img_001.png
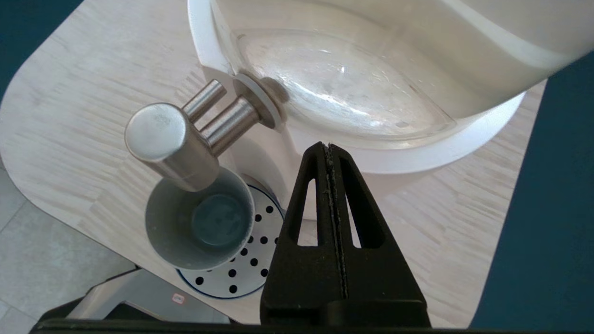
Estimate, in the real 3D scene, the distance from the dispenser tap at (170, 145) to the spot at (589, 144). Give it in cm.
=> My estimate is 63.5 centimeters.
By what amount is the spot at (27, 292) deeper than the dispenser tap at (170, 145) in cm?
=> 88.0 centimeters farther.
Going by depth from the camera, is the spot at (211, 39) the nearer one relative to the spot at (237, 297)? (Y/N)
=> Y
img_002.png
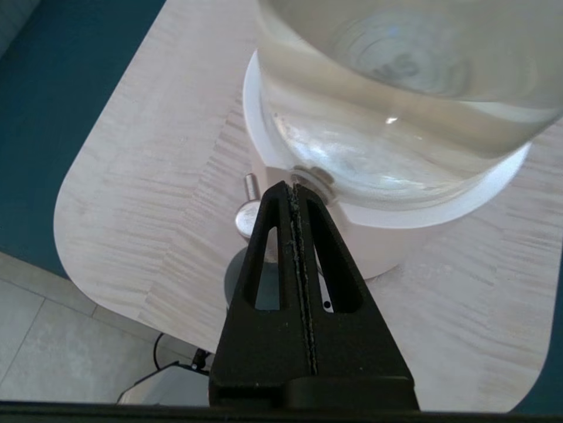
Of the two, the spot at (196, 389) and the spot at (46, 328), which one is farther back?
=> Probably the spot at (46, 328).
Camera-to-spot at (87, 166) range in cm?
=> I'd say 51.2 centimeters.
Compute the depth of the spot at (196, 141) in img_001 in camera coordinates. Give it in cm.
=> 13.3 centimeters from the camera.
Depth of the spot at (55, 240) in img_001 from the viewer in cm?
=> Maybe 104.6 centimeters.
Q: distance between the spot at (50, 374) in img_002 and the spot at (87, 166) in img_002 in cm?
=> Straight line: 96.3 centimeters.
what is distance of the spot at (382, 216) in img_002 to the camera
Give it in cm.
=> That's 24.2 centimeters.
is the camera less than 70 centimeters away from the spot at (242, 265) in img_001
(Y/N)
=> Y
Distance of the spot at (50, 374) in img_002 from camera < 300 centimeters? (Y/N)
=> Y
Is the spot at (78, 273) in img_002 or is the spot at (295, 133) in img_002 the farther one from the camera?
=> The more distant is the spot at (78, 273) in img_002.
